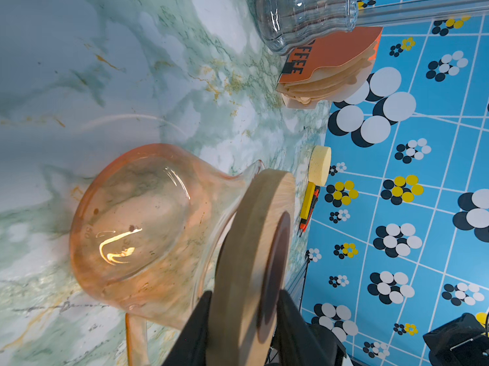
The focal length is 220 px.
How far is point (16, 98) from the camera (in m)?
0.096
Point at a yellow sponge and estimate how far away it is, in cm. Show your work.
Pixel: (320, 158)
Endpoints: (316, 184), (322, 146)
Apparent span = √((322 - 316)² + (184 - 146)²) = 38 px
Real span ≈ 9.5 cm
Distance = focal length · real span / apparent span = 220 · 9.5 / 38 = 55.0 cm
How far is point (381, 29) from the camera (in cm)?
30.0
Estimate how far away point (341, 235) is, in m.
0.730
